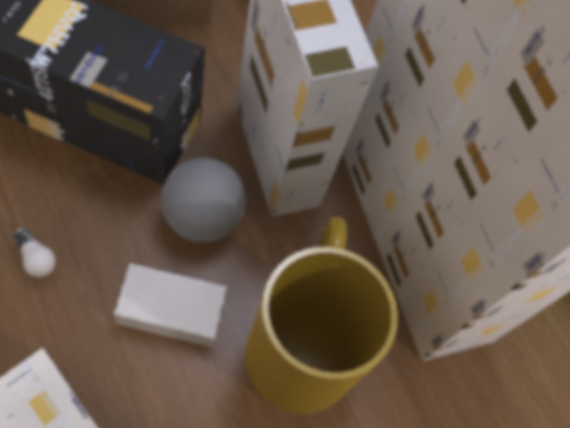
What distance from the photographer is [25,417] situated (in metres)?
0.438

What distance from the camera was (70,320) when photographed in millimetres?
493

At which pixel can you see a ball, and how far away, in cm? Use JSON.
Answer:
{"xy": [202, 200], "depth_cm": 48.1}

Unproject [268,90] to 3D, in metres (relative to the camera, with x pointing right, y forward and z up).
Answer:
(-0.011, 0.472, 0.077)

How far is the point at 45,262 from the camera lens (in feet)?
1.599

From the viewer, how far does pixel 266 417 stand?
486 millimetres

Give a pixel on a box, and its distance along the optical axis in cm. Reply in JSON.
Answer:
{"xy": [71, 68], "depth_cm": 46.2}

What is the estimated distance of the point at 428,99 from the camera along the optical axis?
1.364 feet

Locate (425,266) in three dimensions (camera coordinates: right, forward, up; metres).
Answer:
(0.083, 0.473, -0.031)

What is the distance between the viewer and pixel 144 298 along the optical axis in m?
0.483

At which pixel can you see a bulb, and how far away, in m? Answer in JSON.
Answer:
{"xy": [34, 255], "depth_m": 0.486}

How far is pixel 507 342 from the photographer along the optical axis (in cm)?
52.9

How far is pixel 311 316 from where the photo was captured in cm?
51.3
